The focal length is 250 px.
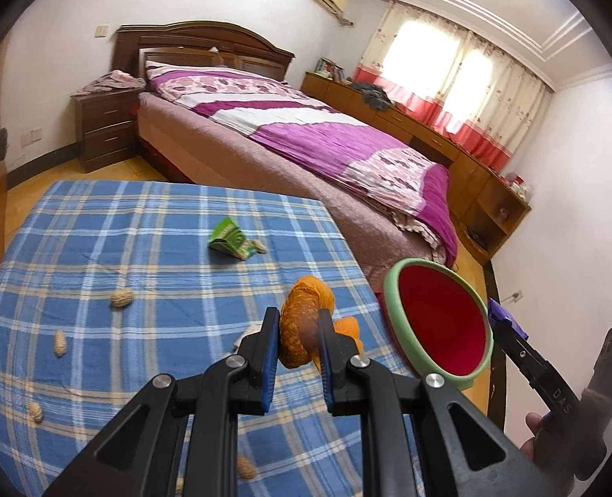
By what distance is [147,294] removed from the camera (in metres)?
0.22

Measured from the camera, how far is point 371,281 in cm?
79.7

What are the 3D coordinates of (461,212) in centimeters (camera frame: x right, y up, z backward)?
(180.9, 41.8, -240.5)

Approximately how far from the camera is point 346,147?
3.612 ft

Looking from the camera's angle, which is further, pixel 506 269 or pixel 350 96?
pixel 350 96

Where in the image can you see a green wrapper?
[229, 240]

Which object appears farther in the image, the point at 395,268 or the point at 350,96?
the point at 350,96

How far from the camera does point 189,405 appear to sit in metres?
0.06

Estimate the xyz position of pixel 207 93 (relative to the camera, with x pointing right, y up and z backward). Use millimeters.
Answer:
(-615, 987, -1233)

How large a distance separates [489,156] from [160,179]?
3.53 m

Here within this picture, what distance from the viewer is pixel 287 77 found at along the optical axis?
8.583 ft

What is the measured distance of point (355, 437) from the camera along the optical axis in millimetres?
189

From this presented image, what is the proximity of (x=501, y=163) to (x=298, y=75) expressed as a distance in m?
2.97

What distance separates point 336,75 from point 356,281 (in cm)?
350.5

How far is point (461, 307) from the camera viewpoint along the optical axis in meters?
0.41

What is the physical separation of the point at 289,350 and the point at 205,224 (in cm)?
28.4

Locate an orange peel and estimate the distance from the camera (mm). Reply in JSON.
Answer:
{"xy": [302, 323], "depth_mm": 112}

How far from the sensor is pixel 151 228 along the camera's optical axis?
0.29 meters
